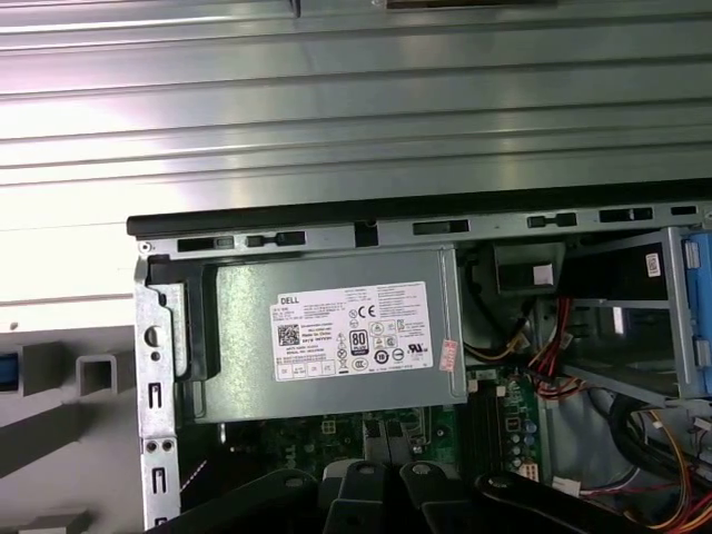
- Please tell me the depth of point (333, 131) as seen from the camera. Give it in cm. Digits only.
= 38.3
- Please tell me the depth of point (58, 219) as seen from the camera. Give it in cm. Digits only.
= 37.4
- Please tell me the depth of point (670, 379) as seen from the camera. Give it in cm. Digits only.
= 25.3
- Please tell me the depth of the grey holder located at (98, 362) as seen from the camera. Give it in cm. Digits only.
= 33.4
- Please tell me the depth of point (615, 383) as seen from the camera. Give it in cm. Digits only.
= 26.7
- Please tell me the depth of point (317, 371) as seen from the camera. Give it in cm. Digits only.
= 21.4
